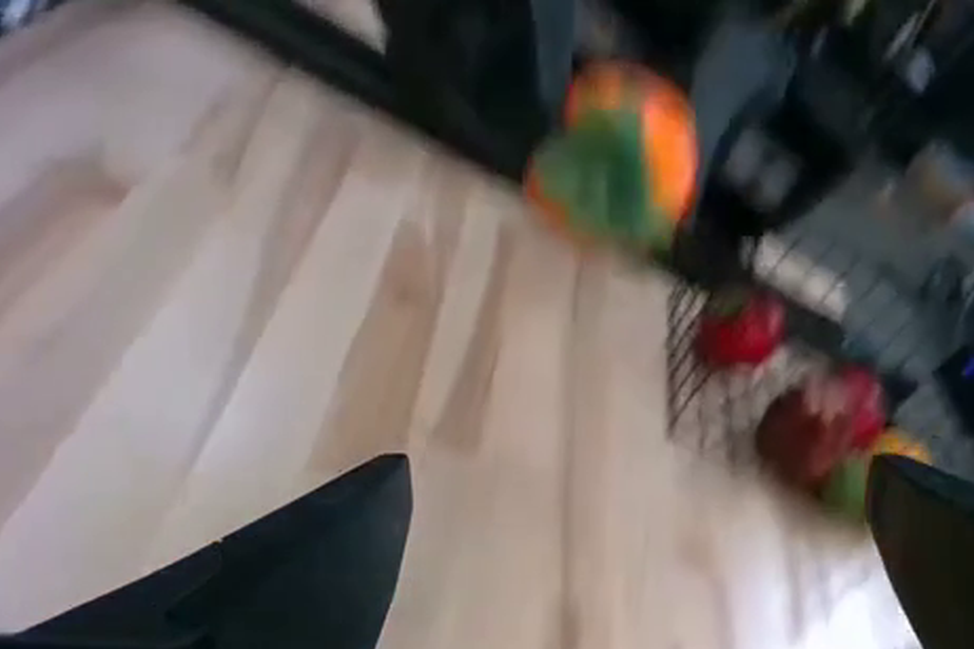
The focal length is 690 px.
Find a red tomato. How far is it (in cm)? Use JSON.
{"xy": [743, 319], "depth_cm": 54.8}
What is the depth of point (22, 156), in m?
0.339
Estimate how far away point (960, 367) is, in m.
3.186
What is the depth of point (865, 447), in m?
0.555
